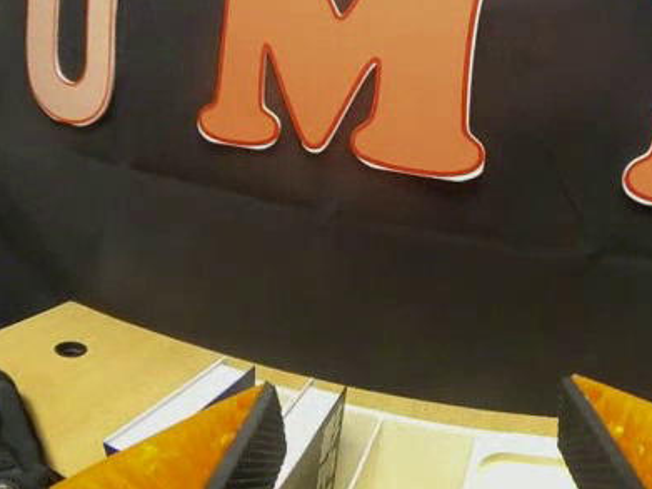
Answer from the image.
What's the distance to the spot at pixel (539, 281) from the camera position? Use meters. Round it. It's roughly 0.59 meters from the lens.
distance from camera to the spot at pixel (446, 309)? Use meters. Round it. Roughly 0.65 meters.
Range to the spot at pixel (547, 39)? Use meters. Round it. The camera is 0.46 meters from the spot at pixel (547, 39).
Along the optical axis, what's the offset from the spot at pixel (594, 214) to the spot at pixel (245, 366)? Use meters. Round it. That's about 0.30 meters.
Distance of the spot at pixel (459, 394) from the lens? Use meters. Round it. 0.72 meters or so.
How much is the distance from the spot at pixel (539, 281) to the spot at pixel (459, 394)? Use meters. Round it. Roughly 0.24 meters in a straight line.
